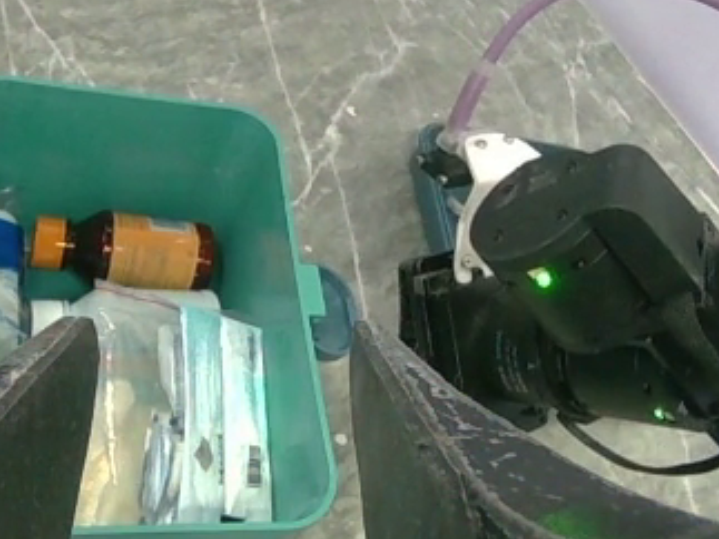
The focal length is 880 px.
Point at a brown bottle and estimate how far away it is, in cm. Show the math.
Location: (136, 252)
Opposite edges: (33, 236), (216, 262)
Span in pixels = √((216 - 33)² + (262 - 236)²) = 185 px
Actual span ≈ 10.1 cm
Distance from the camera = focal length · actual span / span in pixels = 880 · 10.1 / 185 = 48.0 cm
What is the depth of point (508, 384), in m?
0.41
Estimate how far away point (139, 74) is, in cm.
61.5
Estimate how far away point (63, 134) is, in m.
0.45
